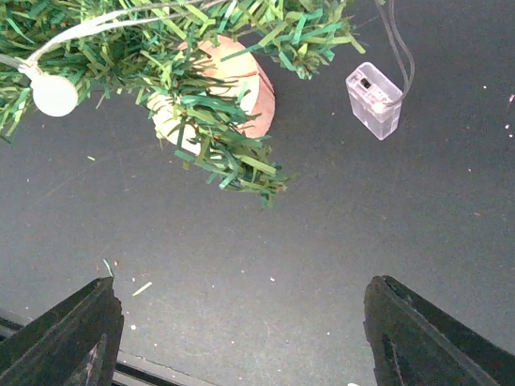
Q1. Distance from the end of the fingers to the bulb near (53, 94), please. (in metres) No need to be exact. Reply in plain English.
A1. That's about 0.10 meters.

